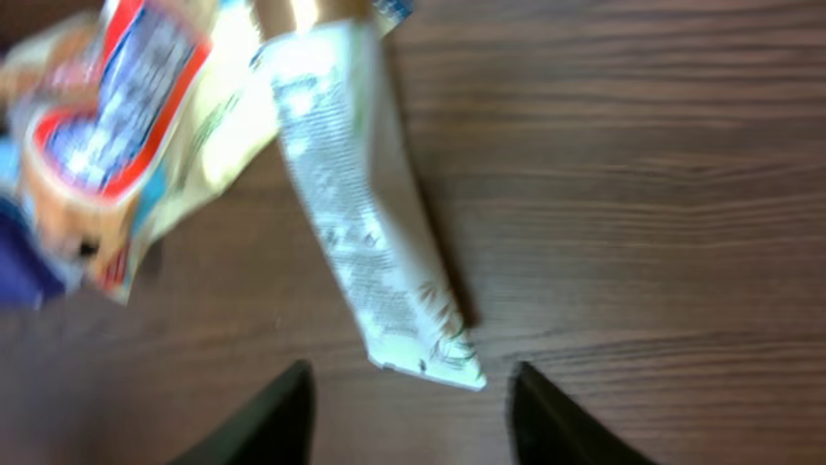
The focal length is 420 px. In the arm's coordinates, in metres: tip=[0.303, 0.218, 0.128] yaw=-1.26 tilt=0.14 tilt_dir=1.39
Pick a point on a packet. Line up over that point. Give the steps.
Packet: pixel (319, 60)
Where the gripper would land: (441, 205)
Error right in the image ≈ -0.046 m
Error up in the image ≈ 0.070 m
Image right, in the arm's axes = (cos(yaw), sin(yaw)) = (cos(-1.26), sin(-1.26)) = (0.306, -0.952)
Image up, in the arm's axes = (-sin(yaw), cos(yaw)) = (0.952, 0.306)
Move = error right * image right + error up * image up = -0.046 * (0.306, -0.952) + 0.070 * (0.952, 0.306) = (0.053, 0.065) m
Target = tip + move = (0.303, 0.218) + (0.053, 0.065) = (0.356, 0.283) m
Distance to move = sqrt(0.053^2 + 0.065^2) = 0.084 m
Lined up before the move (within 0.02 m)? 0.084 >= 0.02, so no
